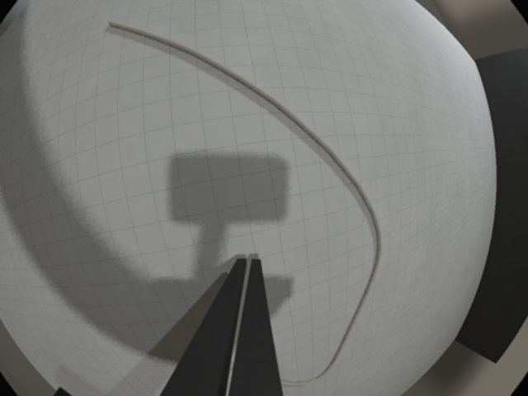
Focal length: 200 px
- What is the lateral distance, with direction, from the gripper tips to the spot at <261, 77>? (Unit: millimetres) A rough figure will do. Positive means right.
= 6
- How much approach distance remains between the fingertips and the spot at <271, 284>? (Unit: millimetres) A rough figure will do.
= 8
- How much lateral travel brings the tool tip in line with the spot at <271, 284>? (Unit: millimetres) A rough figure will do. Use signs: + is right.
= 13
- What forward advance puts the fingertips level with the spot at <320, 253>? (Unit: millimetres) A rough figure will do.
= 21
